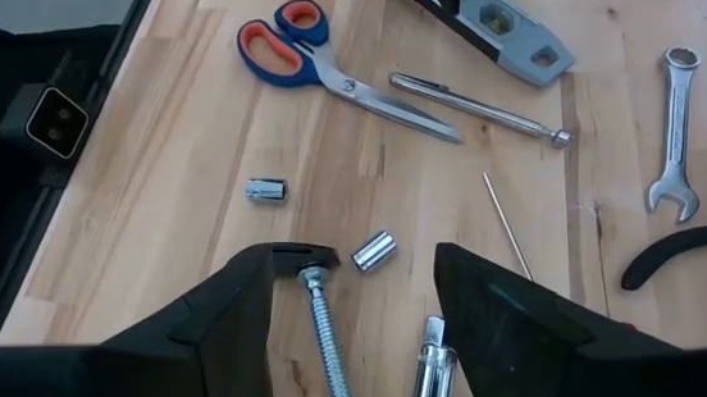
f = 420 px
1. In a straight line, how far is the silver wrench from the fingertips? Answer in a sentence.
From the end effector fingertips to the silver wrench it is 10.8 inches.
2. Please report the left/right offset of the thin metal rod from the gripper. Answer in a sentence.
Compared with the fingertips, the thin metal rod sits off to the side by 4.0 inches to the right.
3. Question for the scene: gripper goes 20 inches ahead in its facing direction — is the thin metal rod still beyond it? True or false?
False
